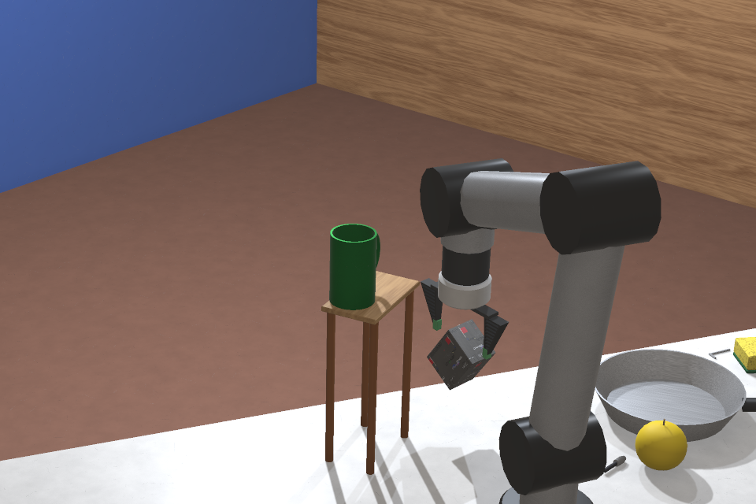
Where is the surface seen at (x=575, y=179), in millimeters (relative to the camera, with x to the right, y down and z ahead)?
(233, -85, 1753)

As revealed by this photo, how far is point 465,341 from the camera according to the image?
2213 mm

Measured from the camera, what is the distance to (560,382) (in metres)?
1.903

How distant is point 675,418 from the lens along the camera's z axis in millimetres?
2329

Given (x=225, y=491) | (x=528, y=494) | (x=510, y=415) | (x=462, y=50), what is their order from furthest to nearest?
(x=462, y=50)
(x=510, y=415)
(x=225, y=491)
(x=528, y=494)

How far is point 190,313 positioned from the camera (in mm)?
4435

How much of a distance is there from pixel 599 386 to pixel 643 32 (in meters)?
3.205

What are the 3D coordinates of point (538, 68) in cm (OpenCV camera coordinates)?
(61.3, -70.4, 569.0)

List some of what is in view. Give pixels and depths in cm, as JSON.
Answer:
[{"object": "box", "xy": [459, 354], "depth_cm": 221.0}, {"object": "mug", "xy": [353, 266], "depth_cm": 205.0}]

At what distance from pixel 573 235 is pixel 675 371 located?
0.759 metres

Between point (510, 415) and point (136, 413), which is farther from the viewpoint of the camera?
point (136, 413)

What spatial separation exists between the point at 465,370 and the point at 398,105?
13.314ft

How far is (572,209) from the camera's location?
175.4 cm

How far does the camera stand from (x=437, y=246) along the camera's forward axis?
4.916m

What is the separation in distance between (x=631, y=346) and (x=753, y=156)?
1242 millimetres

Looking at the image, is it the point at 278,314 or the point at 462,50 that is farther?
the point at 462,50

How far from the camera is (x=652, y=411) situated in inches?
92.39

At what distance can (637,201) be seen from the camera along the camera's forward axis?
1.763 meters
